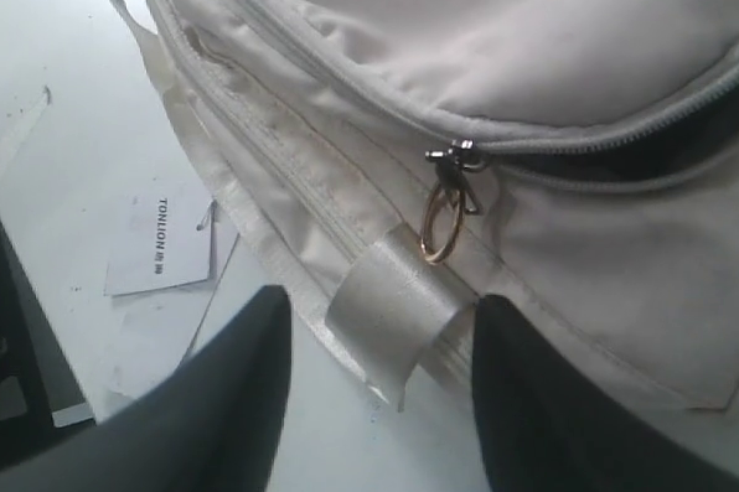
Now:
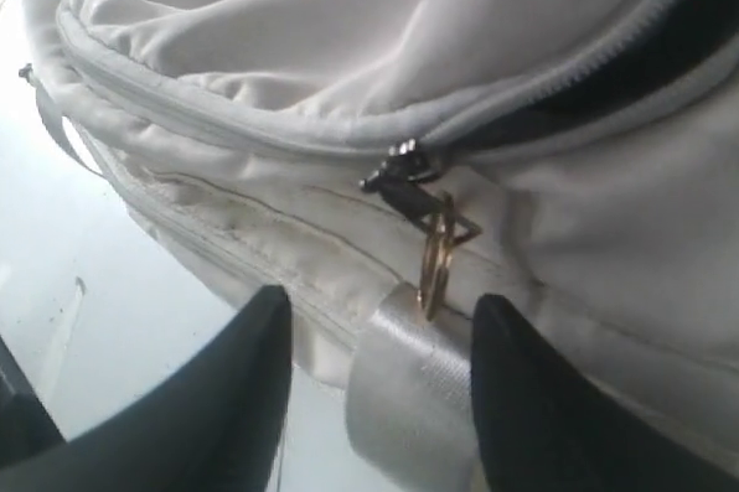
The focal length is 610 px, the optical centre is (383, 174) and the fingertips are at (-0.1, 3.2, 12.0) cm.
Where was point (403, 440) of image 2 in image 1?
[375, 325]
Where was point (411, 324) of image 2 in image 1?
[405, 253]
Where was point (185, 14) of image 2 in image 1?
out of view
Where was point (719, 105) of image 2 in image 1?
[658, 203]
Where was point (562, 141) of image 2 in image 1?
[562, 184]
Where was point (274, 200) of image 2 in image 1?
[313, 118]
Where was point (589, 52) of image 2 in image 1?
[605, 137]
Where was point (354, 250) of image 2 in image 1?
[371, 185]
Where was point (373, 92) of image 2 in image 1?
[451, 92]
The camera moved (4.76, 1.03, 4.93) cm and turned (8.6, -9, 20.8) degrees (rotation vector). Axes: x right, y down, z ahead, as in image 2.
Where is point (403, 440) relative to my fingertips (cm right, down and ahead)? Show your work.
In image 1: (375, 325)
Lens distortion: small
With the camera's turn undone = (375, 325) rotated by (-8.6, 9, -20.8) degrees = (547, 403)
Disparity in x = 547 - 403 = 144 px
Pixels from centre = 547 - 383 = 164 px
Depth = (focal length * move right - pixels from centre * move ahead) / disparity = (610 * 4.76 - 164 * 4.93) / 144 = (2903.6 - 808.52) / 144 = 2095.08 / 144 = 14.5 cm
Right of the camera = (x - centre x) * depth / focal length = (403 - 383) * 14.5 / 610 = 0.5 cm
Down from the camera = (y - centre y) * depth / focal length = (440 - 174) * 14.5 / 610 = 6.3 cm
Offset = (right, down, depth) - fingertips = (0.5, 6.3, 14.5) - (-0.1, 3.2, 12.0) = (0.6, 3.1, 2.5) cm
Between the fingers? no
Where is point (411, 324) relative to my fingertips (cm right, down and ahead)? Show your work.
In image 1: (405, 253)
Lens distortion: small
With the camera's turn undone = (405, 253) rotated by (-8.6, 9, -20.8) degrees = (548, 318)
Disparity in x = 548 - 411 = 137 px
Pixels from centre = 548 - 383 = 165 px
Depth = (focal length * move right - pixels from centre * move ahead) / disparity = (610 * 4.76 - 165 * 4.93) / 137 = (2903.6 - 813.45) / 137 = 2090.15 / 137 = 15.3 cm
Right of the camera = (x - centre x) * depth / focal length = (411 - 383) * 15.3 / 610 = 0.7 cm
Down from the camera = (y - centre y) * depth / focal length = (324 - 174) * 15.3 / 610 = 3.8 cm
Offset = (right, down, depth) - fingertips = (0.7, 3.8, 15.3) - (-0.1, 3.2, 12.0) = (0.8, 0.6, 3.3) cm
Between the fingers? no
